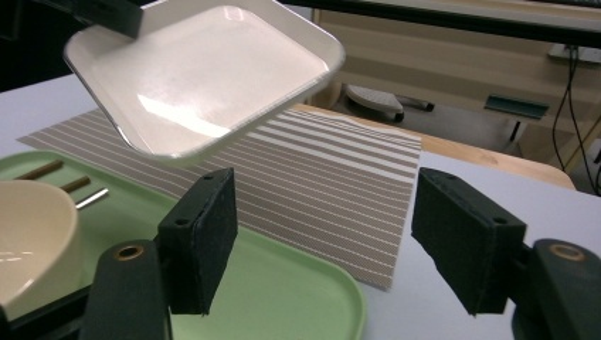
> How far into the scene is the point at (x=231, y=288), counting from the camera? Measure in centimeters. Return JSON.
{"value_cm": 22.3}
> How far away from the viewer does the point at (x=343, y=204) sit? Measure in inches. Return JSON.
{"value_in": 12.3}
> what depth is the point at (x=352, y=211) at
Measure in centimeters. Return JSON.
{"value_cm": 30.3}
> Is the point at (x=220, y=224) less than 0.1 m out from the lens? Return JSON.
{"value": true}
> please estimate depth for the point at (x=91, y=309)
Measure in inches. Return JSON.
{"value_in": 2.0}
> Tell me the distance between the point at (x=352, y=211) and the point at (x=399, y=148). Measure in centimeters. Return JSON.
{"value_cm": 15.0}
